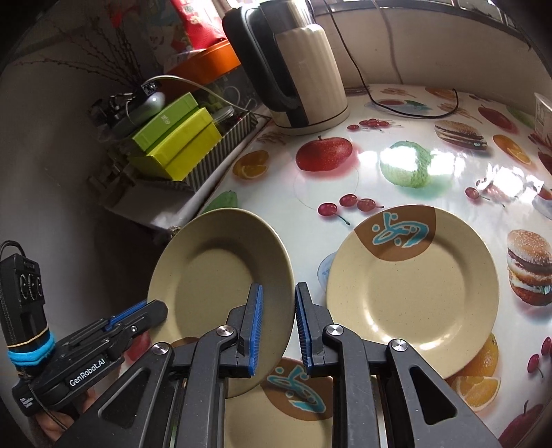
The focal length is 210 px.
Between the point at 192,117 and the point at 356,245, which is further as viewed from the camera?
the point at 192,117

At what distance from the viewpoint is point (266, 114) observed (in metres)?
0.461

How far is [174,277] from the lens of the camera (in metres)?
0.169

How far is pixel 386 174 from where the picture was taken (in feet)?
0.710

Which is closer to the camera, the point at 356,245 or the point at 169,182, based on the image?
the point at 356,245

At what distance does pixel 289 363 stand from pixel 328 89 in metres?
0.354

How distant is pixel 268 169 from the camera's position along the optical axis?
1.001 feet

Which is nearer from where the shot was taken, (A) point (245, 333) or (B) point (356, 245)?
(A) point (245, 333)

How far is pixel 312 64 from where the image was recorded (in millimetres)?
231

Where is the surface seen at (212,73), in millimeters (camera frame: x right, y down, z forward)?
(-138, -351, 351)

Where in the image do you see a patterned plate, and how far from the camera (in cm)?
[412,293], 13.6 cm

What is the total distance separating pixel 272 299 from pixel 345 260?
0.245ft

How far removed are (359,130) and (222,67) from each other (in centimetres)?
32.7

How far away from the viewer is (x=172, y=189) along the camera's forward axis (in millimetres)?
410

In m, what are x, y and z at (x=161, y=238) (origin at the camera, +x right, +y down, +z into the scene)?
(-0.476, 0.019, 0.794)

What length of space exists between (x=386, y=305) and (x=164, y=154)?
15.71 inches

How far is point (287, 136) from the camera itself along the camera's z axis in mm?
343

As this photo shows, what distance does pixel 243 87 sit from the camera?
1.460 ft
